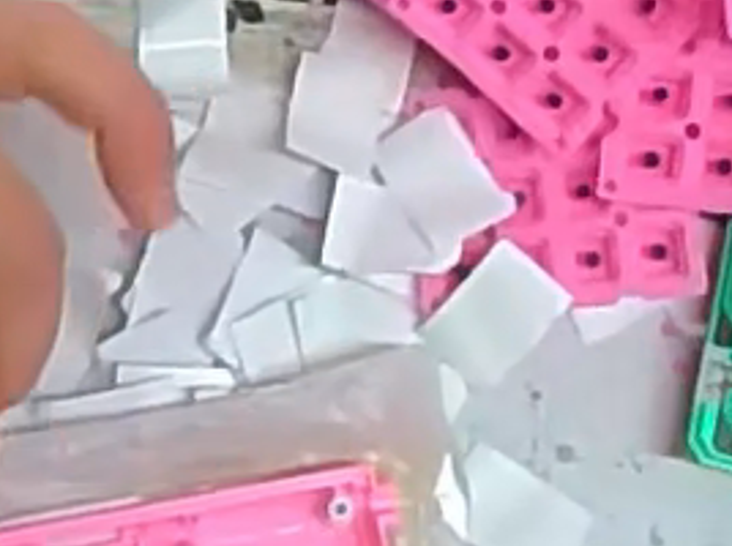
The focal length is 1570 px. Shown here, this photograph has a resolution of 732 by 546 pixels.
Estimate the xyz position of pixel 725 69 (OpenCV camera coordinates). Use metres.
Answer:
(0.074, -0.042, 0.325)

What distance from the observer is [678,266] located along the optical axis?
13.23 inches

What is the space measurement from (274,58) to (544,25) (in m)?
0.07

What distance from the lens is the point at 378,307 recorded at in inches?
13.54

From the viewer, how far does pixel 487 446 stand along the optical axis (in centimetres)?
34.1

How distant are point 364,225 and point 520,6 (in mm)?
58

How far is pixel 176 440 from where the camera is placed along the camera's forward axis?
309mm

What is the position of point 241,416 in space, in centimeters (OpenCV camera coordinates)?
(-2.5, 2.9, 31.6)

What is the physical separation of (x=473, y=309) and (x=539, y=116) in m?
0.04

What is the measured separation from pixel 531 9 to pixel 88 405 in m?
0.12

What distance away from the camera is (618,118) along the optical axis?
1.086 feet

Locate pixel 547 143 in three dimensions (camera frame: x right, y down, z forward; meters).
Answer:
(0.039, -0.028, 0.335)

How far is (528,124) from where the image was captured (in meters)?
0.34

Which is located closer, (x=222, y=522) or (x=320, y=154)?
(x=222, y=522)

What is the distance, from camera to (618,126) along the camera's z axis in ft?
1.09

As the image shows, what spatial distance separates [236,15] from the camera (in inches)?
14.16

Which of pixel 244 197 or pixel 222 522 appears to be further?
pixel 244 197

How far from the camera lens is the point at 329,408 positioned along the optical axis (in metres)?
0.32

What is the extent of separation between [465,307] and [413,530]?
0.05m
